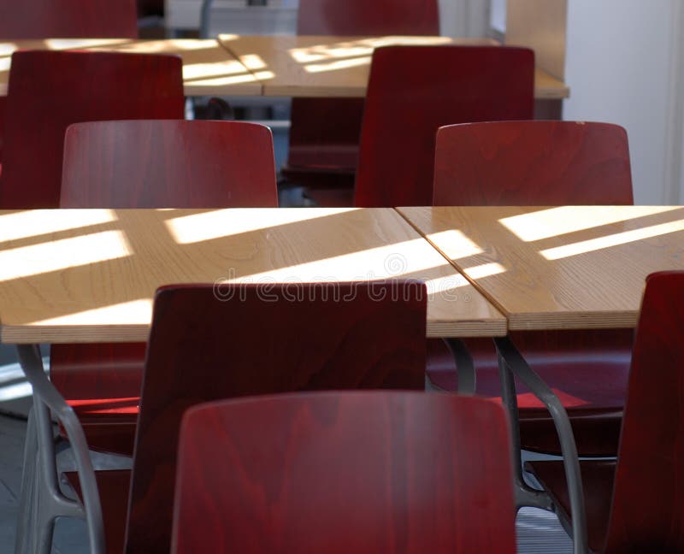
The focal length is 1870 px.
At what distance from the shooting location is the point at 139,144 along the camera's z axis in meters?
3.88

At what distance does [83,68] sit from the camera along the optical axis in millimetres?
4705

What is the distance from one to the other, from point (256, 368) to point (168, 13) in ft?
26.0

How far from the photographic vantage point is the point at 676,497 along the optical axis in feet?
8.17

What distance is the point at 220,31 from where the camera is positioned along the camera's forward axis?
1002cm

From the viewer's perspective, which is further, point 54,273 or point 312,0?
point 312,0

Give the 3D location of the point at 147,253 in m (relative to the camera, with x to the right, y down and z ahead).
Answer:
(-0.33, -0.04, 3.15)

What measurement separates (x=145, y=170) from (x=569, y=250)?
3.40ft

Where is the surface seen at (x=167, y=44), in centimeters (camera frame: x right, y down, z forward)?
(-60, -81, 647)

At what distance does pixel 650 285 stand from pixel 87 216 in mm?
1476

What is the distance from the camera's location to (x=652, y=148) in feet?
20.1

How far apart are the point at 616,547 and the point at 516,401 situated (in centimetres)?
71

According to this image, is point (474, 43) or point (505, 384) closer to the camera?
point (505, 384)

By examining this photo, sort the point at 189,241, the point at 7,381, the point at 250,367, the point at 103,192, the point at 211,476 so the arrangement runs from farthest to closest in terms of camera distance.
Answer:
the point at 7,381
the point at 103,192
the point at 189,241
the point at 250,367
the point at 211,476

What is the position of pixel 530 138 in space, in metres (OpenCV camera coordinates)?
(0.41, -0.30, 4.05)

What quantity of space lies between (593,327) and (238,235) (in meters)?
0.85

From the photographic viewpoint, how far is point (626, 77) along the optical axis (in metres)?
6.08

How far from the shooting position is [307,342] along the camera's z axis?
2.31 meters

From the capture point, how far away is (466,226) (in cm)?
351

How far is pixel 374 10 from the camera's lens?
23.6 ft

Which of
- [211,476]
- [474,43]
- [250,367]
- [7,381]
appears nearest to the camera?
[211,476]

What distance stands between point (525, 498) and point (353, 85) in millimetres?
2676

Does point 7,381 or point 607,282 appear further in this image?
point 7,381
